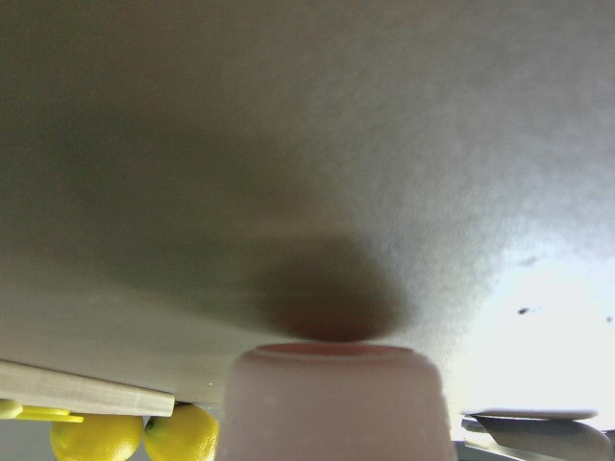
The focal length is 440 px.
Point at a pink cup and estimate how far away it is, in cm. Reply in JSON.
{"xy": [314, 402], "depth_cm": 9.6}
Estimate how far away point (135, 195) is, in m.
0.063
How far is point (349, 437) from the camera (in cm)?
9.5
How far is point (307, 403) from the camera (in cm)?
9.6
